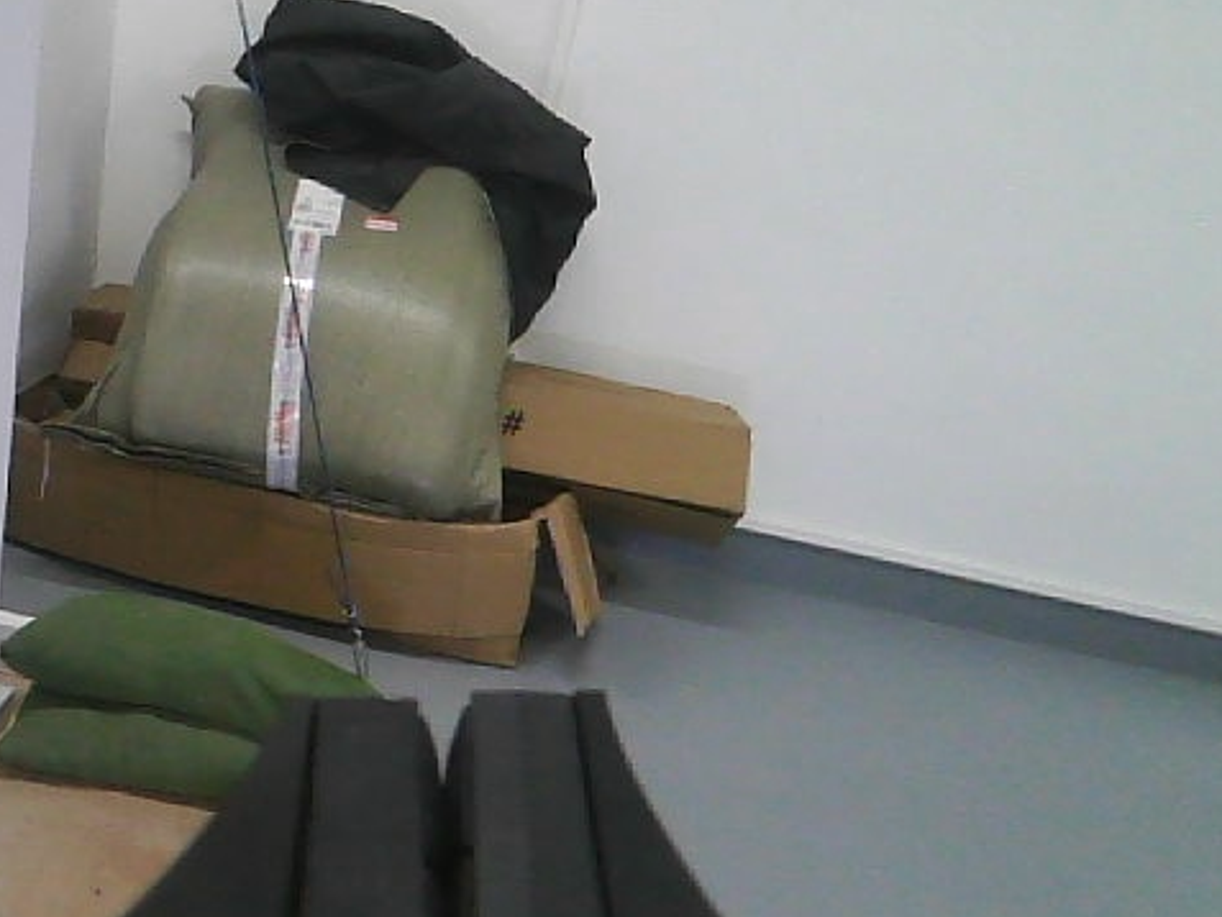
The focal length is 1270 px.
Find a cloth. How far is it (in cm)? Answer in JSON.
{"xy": [426, 111], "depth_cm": 199.6}
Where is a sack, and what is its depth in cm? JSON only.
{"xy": [334, 316], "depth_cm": 186.2}
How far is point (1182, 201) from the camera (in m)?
2.184
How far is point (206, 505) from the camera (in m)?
1.926
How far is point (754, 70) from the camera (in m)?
2.194
